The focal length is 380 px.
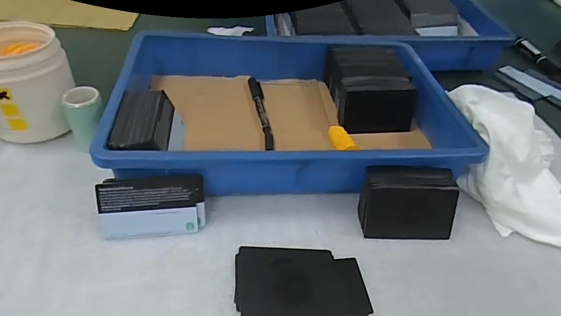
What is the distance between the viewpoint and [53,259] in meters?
0.333

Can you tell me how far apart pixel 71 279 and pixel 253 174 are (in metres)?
0.183

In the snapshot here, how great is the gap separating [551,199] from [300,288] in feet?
0.919

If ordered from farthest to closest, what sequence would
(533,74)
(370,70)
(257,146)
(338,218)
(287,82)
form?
(533,74), (287,82), (370,70), (257,146), (338,218)

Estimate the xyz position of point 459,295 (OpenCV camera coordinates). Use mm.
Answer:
(155, 119, 333)

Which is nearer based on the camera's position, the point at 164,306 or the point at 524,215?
the point at 164,306

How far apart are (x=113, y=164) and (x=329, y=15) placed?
478 millimetres

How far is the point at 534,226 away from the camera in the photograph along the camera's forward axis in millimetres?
374

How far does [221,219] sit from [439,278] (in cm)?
20.7

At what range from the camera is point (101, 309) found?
1.010 ft

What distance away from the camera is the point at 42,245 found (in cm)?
33.9

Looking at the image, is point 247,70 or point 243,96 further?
point 247,70

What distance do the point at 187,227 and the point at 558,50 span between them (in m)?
0.715

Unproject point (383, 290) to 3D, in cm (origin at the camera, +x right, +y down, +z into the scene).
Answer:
(8.8, 11.4, 32.9)

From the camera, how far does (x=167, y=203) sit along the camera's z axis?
0.349 meters

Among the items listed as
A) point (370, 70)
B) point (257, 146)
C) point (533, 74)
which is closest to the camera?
point (257, 146)

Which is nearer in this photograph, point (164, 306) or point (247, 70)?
point (164, 306)

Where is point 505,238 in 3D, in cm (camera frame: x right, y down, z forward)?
(22.1, 7.9, 37.8)

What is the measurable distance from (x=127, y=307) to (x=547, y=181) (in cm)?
43.0

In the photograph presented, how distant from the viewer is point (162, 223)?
0.354 metres

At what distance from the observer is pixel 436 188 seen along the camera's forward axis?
35.9 centimetres

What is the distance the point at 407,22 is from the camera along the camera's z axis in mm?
629

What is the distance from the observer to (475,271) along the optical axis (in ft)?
1.151
